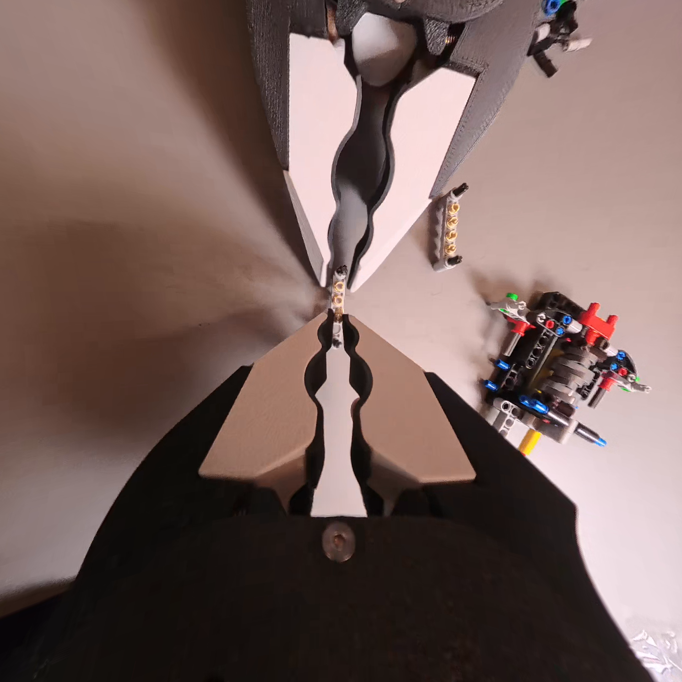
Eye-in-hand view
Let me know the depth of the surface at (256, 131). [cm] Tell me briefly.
Its depth is about 16.4 cm.
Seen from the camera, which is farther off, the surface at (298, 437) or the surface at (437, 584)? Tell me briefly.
I'd go with the surface at (298, 437).
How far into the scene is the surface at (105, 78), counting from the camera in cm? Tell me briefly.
Close to 15.0 cm.
